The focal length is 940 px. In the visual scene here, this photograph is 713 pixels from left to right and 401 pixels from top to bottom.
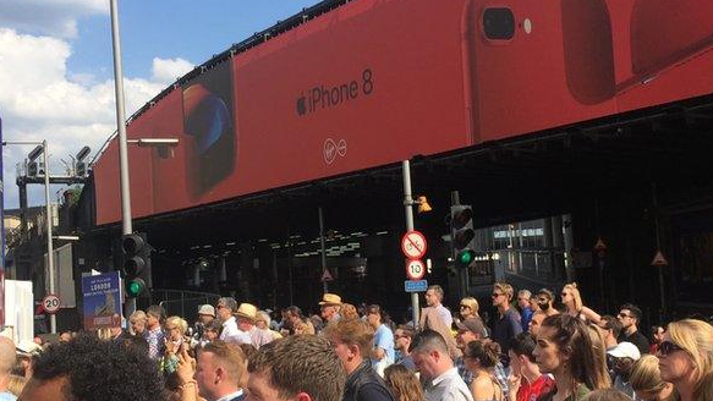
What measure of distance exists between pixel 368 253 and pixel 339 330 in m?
35.3

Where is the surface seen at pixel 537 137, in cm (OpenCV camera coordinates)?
(413, -144, 2127)

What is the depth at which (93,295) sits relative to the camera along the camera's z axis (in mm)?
19113

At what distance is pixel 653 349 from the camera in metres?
12.4

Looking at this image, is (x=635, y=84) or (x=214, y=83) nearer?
(x=635, y=84)

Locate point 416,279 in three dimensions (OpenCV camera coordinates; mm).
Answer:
(931, 1222, 14508)

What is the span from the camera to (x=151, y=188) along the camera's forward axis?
4250 cm

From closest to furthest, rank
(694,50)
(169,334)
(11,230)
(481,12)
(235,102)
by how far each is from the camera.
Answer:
(169,334) → (694,50) → (481,12) → (235,102) → (11,230)

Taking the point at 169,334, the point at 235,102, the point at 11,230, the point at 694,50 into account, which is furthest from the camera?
the point at 11,230

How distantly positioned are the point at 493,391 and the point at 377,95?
2235cm

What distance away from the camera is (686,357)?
4.44 m

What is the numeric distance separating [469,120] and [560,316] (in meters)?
20.6

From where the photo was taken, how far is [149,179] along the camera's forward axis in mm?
42697

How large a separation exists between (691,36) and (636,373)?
59.0 ft

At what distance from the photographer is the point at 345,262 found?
49.5 m

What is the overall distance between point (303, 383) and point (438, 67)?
79.0ft

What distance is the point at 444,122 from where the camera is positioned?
2660cm

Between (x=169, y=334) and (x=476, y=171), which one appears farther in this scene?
(x=476, y=171)

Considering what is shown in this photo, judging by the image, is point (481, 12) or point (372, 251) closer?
point (481, 12)

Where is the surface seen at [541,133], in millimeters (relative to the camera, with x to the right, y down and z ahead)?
(4231, -1526, 21358)

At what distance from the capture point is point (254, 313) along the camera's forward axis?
14342 millimetres

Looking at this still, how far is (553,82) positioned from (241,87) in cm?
1494

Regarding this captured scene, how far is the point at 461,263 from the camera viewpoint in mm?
14302
